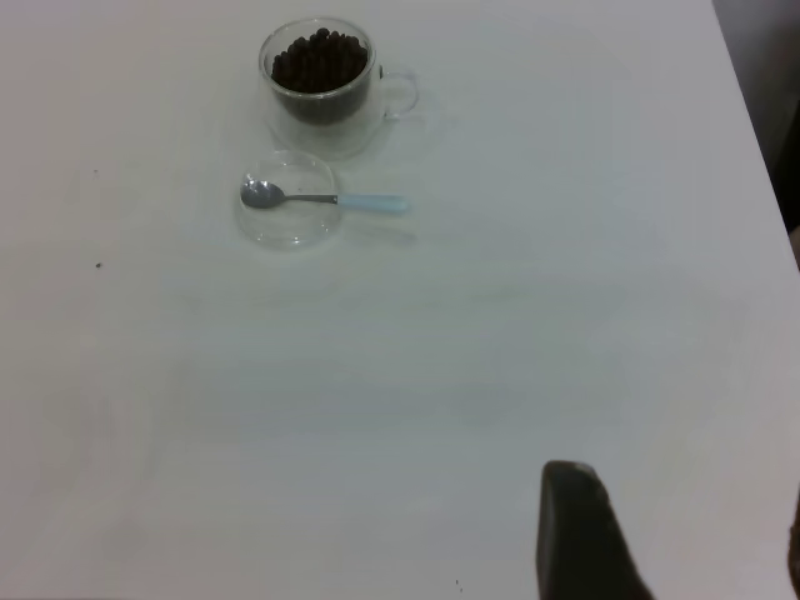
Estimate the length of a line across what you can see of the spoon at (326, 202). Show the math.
Real span ≈ 12.6 cm
Edges: (240, 191), (402, 212)
Apparent span = √((402 - 240)² + (212 - 191)²) = 163 px
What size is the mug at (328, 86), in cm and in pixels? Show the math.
Real span ≈ 10.6 cm
Edges: (281, 27), (370, 138)
Apparent span = √((370 - 281)² + (138 - 27)²) = 142 px
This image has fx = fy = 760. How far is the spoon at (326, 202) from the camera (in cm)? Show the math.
Distance = focal length × real span / apparent span = 760 × 12.6 / 163 = 58.7 cm
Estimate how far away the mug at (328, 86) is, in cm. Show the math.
Distance = focal length × real span / apparent span = 760 × 10.6 / 142 = 56.7 cm
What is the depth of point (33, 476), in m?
0.477
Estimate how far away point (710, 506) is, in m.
0.449
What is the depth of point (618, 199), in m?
0.564
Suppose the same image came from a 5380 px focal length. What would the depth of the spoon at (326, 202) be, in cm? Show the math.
Distance = focal length × real span / apparent span = 5380 × 12.6 / 163 = 415.9 cm
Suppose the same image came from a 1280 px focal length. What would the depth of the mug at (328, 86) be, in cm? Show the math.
Distance = focal length × real span / apparent span = 1280 × 10.6 / 142 = 95.5 cm
